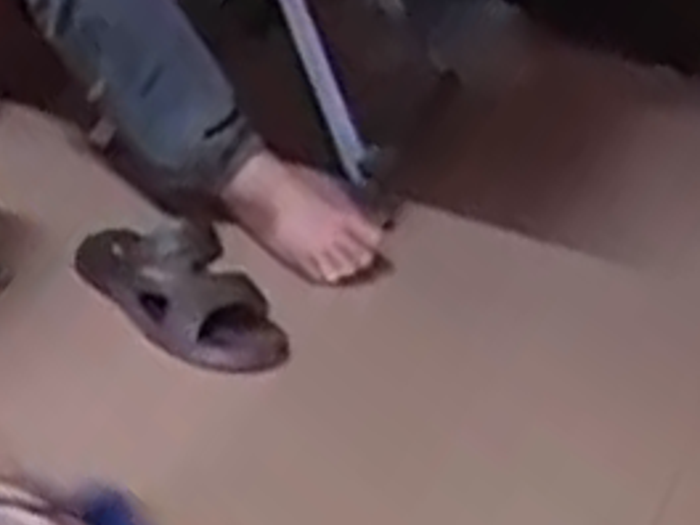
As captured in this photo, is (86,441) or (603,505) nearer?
(603,505)

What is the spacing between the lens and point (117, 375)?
67.89 inches

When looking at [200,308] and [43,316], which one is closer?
[200,308]

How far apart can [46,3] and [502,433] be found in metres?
0.629

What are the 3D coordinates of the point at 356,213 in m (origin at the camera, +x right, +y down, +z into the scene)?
(0.006, -0.050, 1.681)

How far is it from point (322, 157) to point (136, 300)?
0.286 metres

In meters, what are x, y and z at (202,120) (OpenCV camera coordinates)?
(-0.150, -0.145, 1.654)

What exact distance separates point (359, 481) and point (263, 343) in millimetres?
196

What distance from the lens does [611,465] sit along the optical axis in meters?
1.590

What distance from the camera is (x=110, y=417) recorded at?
1730mm

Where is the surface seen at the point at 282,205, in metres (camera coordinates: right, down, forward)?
(-0.069, -0.059, 1.675)

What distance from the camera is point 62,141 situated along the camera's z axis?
1.778 m

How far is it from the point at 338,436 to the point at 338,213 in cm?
22.7

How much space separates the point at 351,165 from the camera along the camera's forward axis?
168.8cm

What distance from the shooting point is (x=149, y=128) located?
166.6cm

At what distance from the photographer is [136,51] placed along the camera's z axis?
5.300 ft

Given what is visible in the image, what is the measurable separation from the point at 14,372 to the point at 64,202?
19.5 cm

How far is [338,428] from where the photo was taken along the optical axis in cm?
164.3

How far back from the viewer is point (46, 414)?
5.811 ft

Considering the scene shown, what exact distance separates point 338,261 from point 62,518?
0.739 metres

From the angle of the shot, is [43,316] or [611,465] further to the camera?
[43,316]
